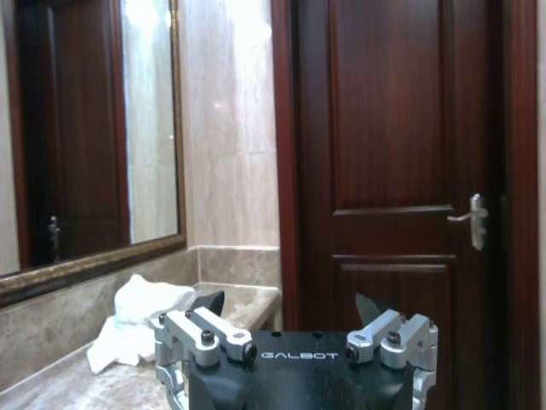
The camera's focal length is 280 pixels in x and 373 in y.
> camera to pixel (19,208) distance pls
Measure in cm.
146.1 cm
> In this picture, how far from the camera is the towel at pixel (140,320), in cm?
73.4 cm
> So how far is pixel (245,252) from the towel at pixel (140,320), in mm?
485 mm
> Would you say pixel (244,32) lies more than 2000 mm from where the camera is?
no
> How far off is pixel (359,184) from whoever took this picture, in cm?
112.9 cm
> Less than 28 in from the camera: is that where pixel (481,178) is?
no
